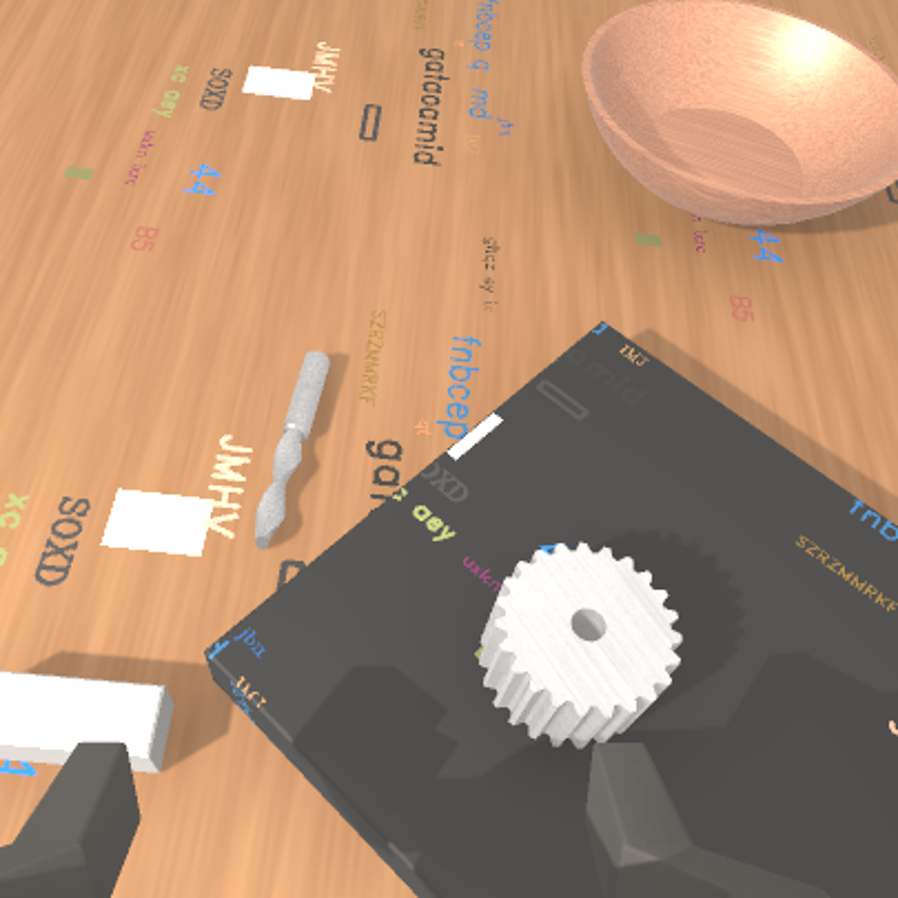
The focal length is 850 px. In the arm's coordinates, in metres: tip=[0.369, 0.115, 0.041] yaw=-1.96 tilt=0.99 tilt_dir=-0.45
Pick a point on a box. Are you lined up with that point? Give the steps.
Box: at (757, 737)
Going straight down, the gripper lands at: (351, 846)
Gap right in the image ≈ 0.092 m
Gap up in the image ≈ 0.023 m
Image right, in the arm's axes = (cos(yaw), sin(yaw)) = (cos(-1.96), sin(-1.96)) = (-0.379, -0.925)
Image up, in the arm's axes = (-sin(yaw), cos(yaw)) = (0.925, -0.379)
Move = gap right * image right + gap up * image up = 0.092 * (-0.379, -0.925) + 0.023 * (0.925, -0.379) = (-0.014, -0.094) m
New position = tip + move = (0.369, 0.115) + (-0.014, -0.094) = (0.355, 0.021) m
Distance to move = sqrt((-0.014)^2 + (-0.094)^2) = 0.095 m
Lined up (within 0.02 m)? 0.095 >= 0.02, so no
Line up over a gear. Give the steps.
Gear: at (570, 666)
Going straight down, the gripper lands at: (351, 846)
Gap right in the image ≈ 0.044 m
Gap up in the image ≈ 0.029 m
Image right, in the arm's axes = (cos(yaw), sin(yaw)) = (cos(-1.96), sin(-1.96)) = (-0.379, -0.925)
Image up, in the arm's axes = (-sin(yaw), cos(yaw)) = (0.925, -0.379)
Move = gap right * image right + gap up * image up = 0.044 * (-0.379, -0.925) + 0.029 * (0.925, -0.379) = (0.010, -0.052) m
New position = tip + move = (0.369, 0.115) + (0.010, -0.052) = (0.379, 0.063) m
Distance to move = sqrt(0.010^2 + (-0.052)^2) = 0.053 m
Lined up before moving (within 0.02 m)? 0.053 >= 0.02, so no
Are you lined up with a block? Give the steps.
Block: at (58, 717)
Going straight down, the gripper lands at: (351, 846)
Gap right in the image ≈ -0.067 m
Gap up in the image ≈ 0.024 m
Image right, in the arm's axes = (cos(yaw), sin(yaw)) = (cos(-1.96), sin(-1.96)) = (-0.379, -0.925)
Image up, in the arm's axes = (-sin(yaw), cos(yaw)) = (0.925, -0.379)
Move = gap right * image right + gap up * image up = -0.067 * (-0.379, -0.925) + 0.024 * (0.925, -0.379) = (0.048, 0.053) m
New position = tip + move = (0.369, 0.115) + (0.048, 0.053) = (0.417, 0.168) m
Distance to move = sqrt(0.048^2 + 0.053^2) = 0.072 m
Lined up (within 0.02 m)? 0.072 >= 0.02, so no
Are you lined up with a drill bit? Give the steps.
Drill bit: at (291, 444)
Going straight down, the gripper lands at: (351, 846)
Gap right in the image ≈ -0.021 m
Gap up in the image ≈ 0.109 m
Image right, in the arm's axes = (cos(yaw), sin(yaw)) = (cos(-1.96), sin(-1.96)) = (-0.379, -0.925)
Image up, in the arm's axes = (-sin(yaw), cos(yaw)) = (0.925, -0.379)
Move = gap right * image right + gap up * image up = -0.021 * (-0.379, -0.925) + 0.109 * (0.925, -0.379) = (0.109, -0.022) m
New position = tip + move = (0.369, 0.115) + (0.109, -0.022) = (0.478, 0.093) m
Distance to move = sqrt(0.109^2 + (-0.022)^2) = 0.111 m
Lined up (within 0.02 m)? 0.111 >= 0.02, so no
